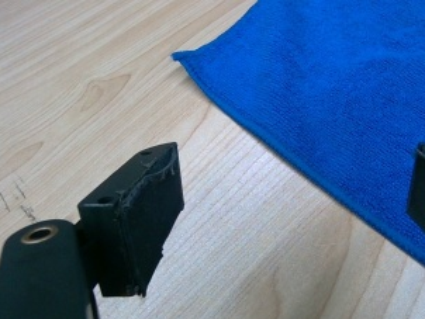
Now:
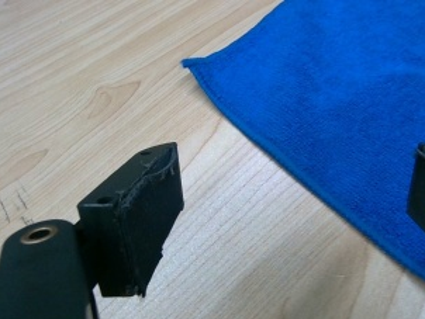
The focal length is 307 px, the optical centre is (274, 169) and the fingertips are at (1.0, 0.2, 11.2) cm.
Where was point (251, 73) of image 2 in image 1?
[239, 63]
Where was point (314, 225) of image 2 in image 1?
[301, 201]
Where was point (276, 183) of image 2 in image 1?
[264, 163]
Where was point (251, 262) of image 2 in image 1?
[247, 247]
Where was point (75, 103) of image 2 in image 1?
[67, 97]
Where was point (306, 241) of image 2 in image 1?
[294, 215]
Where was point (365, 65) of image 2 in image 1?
[346, 50]
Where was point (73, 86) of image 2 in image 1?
[65, 81]
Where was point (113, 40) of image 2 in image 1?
[102, 35]
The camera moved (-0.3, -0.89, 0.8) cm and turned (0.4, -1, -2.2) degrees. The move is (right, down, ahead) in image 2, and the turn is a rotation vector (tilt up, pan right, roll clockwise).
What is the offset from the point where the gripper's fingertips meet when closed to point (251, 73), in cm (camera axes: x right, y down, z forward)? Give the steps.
Match in image 1: (239, 63)
Lens distortion: small
Corrected for the turn = (239, 63) rotated by (-0.4, 1, 2.2) degrees = (249, 64)
Shift in y = 64 - 73 = -9 px, too small to triangulate
Estimated depth ≈ 19.2 cm
Right of the camera = (x - centre x) × depth / focal length = (251 - 274) × 19.2 / 307 = -1.4 cm
Down from the camera = (y - centre y) × depth / focal length = (73 - 169) × 19.2 / 307 = -6.0 cm
From the fingertips = (right, down, depth) - fingertips = (-1.4, -6.0, 19.2) - (1.0, 0.2, 11.2) = (-2.4, -6.2, 8.0) cm
Between the fingers? no
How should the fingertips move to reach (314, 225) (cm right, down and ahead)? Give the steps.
Match in image 1: (301, 201)
Lens distortion: small
Corrected for the turn = (301, 201) rotated by (-0.4, 1, 2.2) degrees = (305, 204)
Shift in y = 204 - 225 = -21 px
Pixels from centre = 204 - 169 = 35 px
Depth = (focal length × move down - pixels from centre × move ahead) / shift = (307 × (-0.89) - 35 × 0.8) / (-21) = (-273.23 - 28) / (-21) = -301.23 / (-21) = 14.3 cm
Right of the camera = (x - centre x) × depth / focal length = (314 - 274) × 14.3 / 307 = 1.9 cm
Down from the camera = (y - centre y) × depth / focal length = (225 - 169) × 14.3 / 307 = 2.6 cm
From the fingertips = (right, down, depth) - fingertips = (1.9, 2.6, 14.3) - (1.0, 0.2, 11.2) = (0.9, 2.4, 3.1) cm
Between the fingers? no
